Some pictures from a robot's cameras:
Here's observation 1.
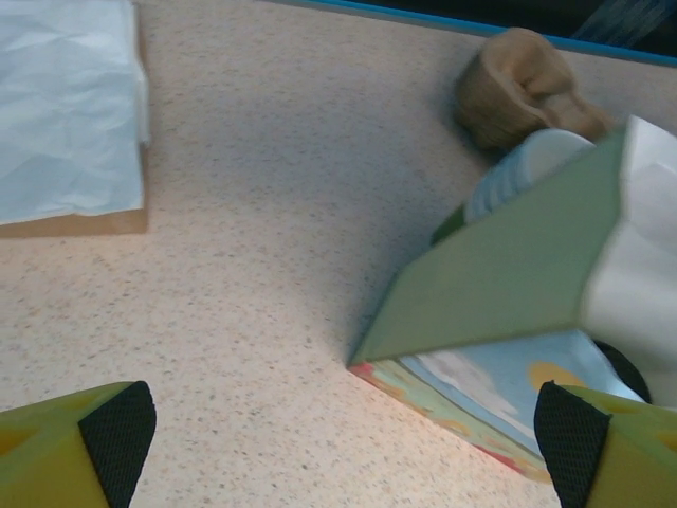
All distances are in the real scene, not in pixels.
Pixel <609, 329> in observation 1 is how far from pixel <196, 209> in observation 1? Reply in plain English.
Around 14 inches, point to point.

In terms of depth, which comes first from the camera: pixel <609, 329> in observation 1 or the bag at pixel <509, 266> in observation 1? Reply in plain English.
Pretty sure it's the bag at pixel <509, 266> in observation 1.

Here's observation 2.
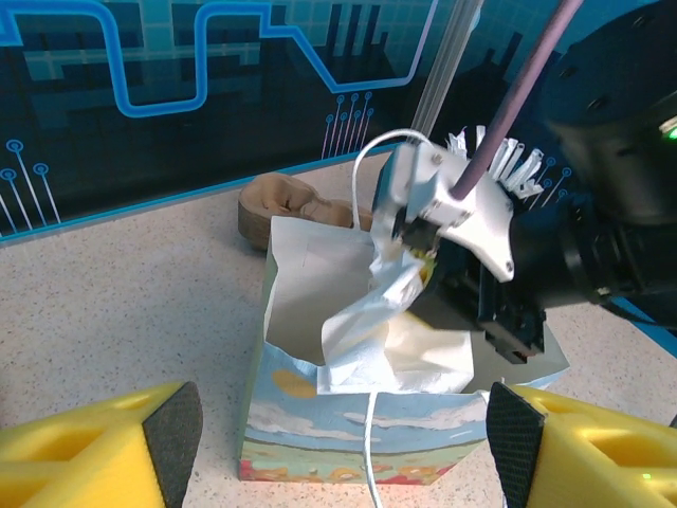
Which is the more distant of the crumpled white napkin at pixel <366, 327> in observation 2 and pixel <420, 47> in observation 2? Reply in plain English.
I'd go with pixel <420, 47> in observation 2.

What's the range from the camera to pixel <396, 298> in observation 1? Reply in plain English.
Its depth is about 14 inches.

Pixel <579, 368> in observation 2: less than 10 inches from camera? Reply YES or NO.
NO

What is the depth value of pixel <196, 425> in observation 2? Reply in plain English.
Estimated at 4 inches.

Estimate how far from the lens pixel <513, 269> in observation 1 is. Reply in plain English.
Around 8 inches.

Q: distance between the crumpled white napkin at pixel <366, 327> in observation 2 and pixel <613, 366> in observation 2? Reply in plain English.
Roughly 22 inches in a straight line.

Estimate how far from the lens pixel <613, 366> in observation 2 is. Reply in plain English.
It's about 25 inches away.

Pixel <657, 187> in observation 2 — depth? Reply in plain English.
Estimated at 6 inches.

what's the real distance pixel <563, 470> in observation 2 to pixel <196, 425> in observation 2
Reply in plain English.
I get 3 inches.

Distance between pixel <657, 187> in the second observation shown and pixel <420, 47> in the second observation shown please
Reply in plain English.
Close to 32 inches.

